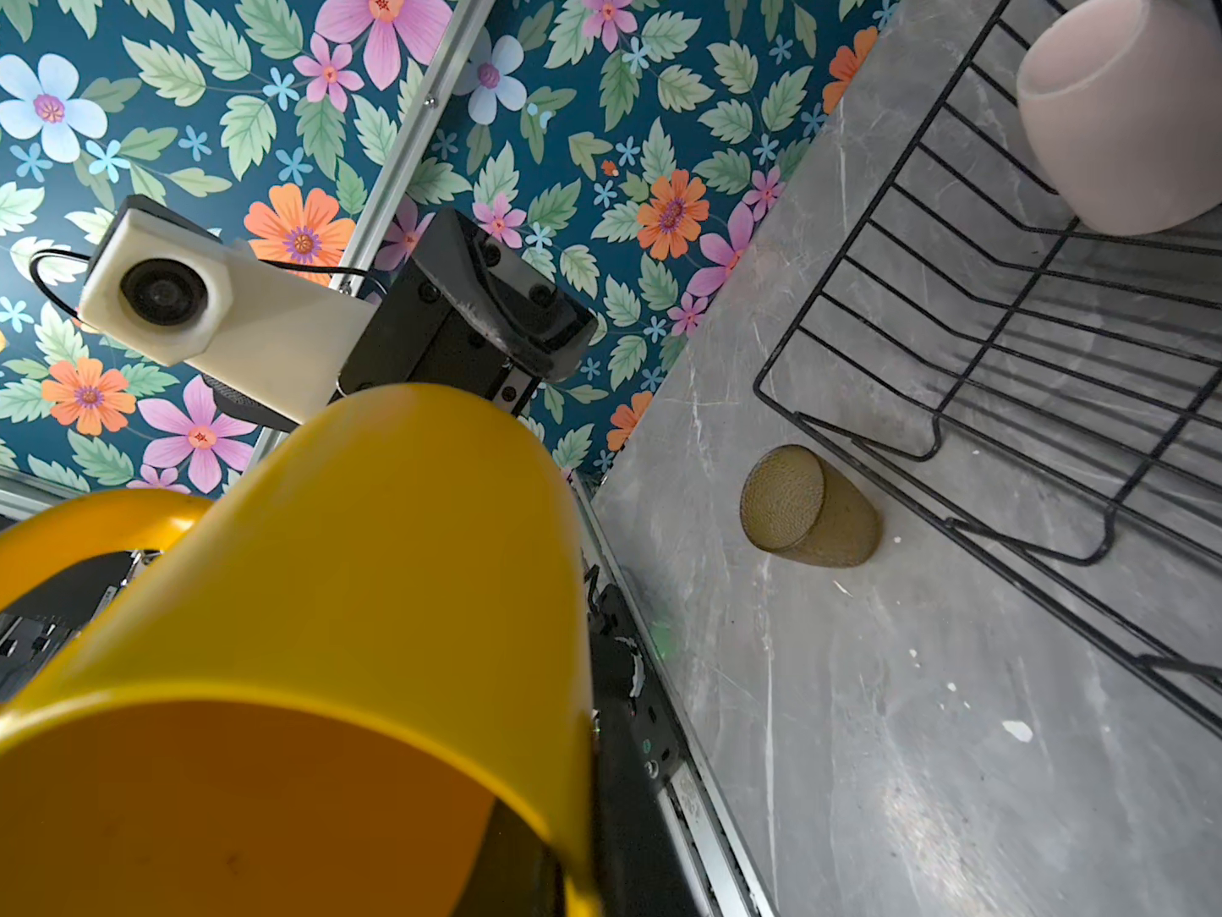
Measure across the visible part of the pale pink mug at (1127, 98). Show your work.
True span ≈ 12.1 cm
Opposite edges: (1061, 16), (1213, 205)
Apparent span = √((1213 − 1061)² + (205 − 16)²) = 243 px
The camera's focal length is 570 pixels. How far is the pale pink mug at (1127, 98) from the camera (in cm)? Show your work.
Distance from the camera = focal length × true span / apparent span = 570 × 12.1 / 243 = 28.4 cm
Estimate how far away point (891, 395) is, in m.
0.445
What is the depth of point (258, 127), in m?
0.594
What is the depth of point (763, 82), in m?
0.673
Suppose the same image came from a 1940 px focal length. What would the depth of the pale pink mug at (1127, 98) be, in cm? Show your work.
Distance from the camera = focal length × true span / apparent span = 1940 × 12.1 / 243 = 96.6 cm
